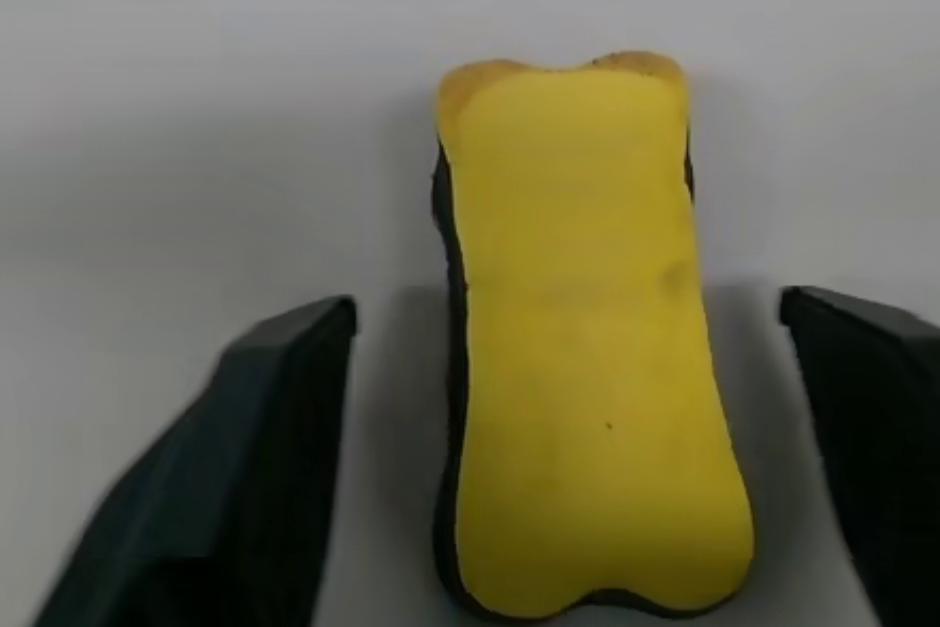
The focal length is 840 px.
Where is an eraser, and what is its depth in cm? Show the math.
Pixel: (582, 338)
Opposite edges: (580, 66), (596, 601)
Span in the image = √((596 - 580)² + (601 - 66)²) = 535 px
True span ≈ 6.7 cm
Distance from the camera = focal length · true span / span in the image = 840 · 6.7 / 535 = 10.5 cm
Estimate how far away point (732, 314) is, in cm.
11.8
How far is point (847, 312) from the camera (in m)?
0.089
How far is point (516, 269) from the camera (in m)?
0.103
